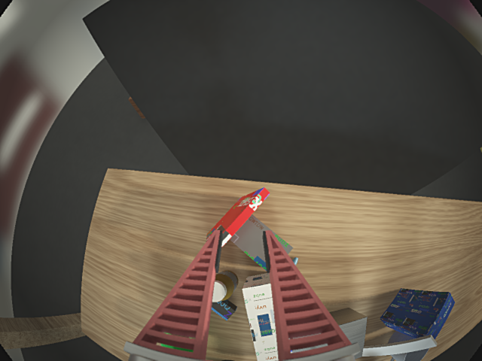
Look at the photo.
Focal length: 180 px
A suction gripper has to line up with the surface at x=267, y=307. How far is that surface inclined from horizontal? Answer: 0°
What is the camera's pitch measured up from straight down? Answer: 24°
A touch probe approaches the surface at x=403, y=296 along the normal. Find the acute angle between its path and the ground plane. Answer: 0°
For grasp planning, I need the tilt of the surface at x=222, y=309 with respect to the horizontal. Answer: 0°
